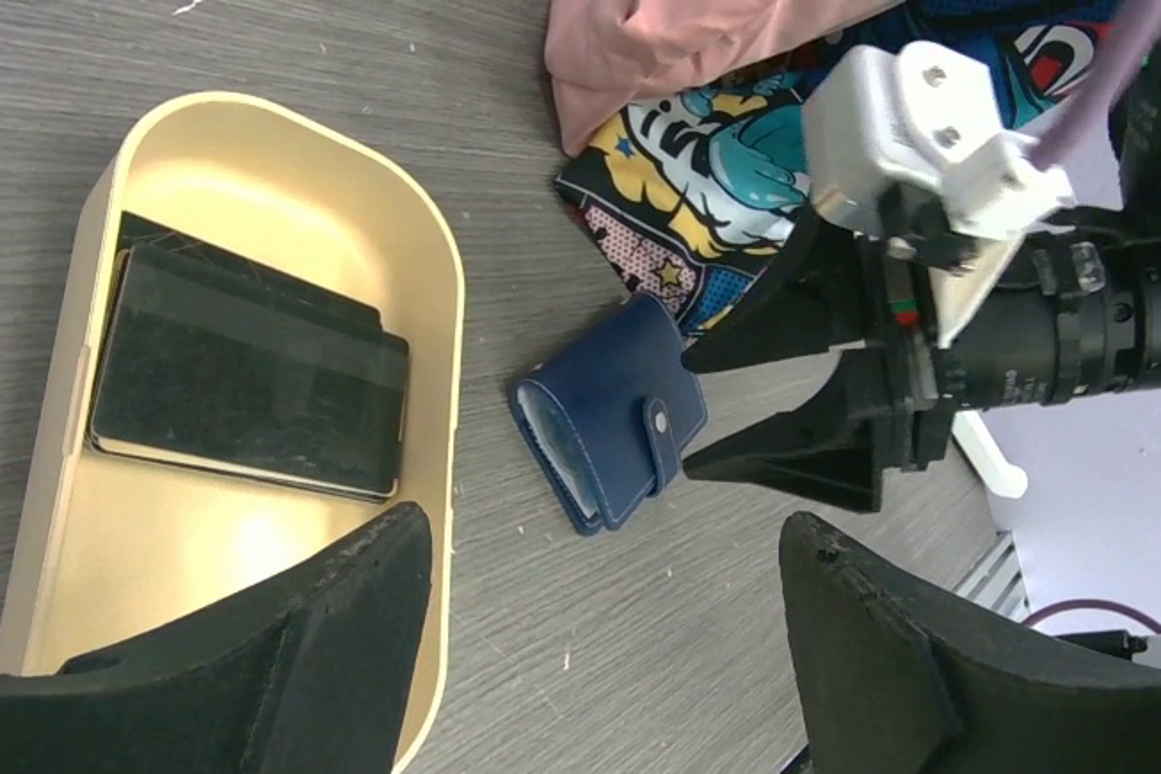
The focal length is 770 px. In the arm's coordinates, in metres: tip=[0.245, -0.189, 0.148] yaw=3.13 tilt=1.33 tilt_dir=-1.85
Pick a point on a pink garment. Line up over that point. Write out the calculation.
Pink garment: at (662, 43)
Where the gripper would land: (286, 589)
Offset right in the picture: about 0.072 m
Offset up in the picture: about 0.205 m
Picture right, in the arm's axes = (cos(yaw), sin(yaw)) = (cos(3.13), sin(3.13)) = (-1.000, 0.012)
Picture up, in the arm's axes = (-sin(yaw), cos(yaw)) = (-0.012, -1.000)
Move = offset right * picture right + offset up * picture up = 0.072 * (-1.000, 0.012) + 0.205 * (-0.012, -1.000) = (-0.074, -0.204) m
Goal = tip + move = (0.245, -0.189) + (-0.074, -0.204) = (0.171, -0.393) m
Distance to move = sqrt((-0.074)^2 + (-0.204)^2) = 0.217 m
Lined up already (within 0.02 m)? 0.217 >= 0.02, so no
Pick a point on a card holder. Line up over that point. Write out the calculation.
Card holder: at (610, 435)
Where the gripper would land: (286, 589)
Offset right in the picture: about 0.122 m
Offset up in the picture: about 0.076 m
Picture right, in the arm's axes = (cos(yaw), sin(yaw)) = (cos(3.13), sin(3.13)) = (-1.000, 0.012)
Picture up, in the arm's axes = (-sin(yaw), cos(yaw)) = (-0.012, -1.000)
Move = offset right * picture right + offset up * picture up = 0.122 * (-1.000, 0.012) + 0.076 * (-0.012, -1.000) = (-0.123, -0.075) m
Goal = tip + move = (0.245, -0.189) + (-0.123, -0.075) = (0.122, -0.264) m
Distance to move = sqrt((-0.123)^2 + (-0.075)^2) = 0.144 m
Lined up already (within 0.02 m)? 0.144 >= 0.02, so no
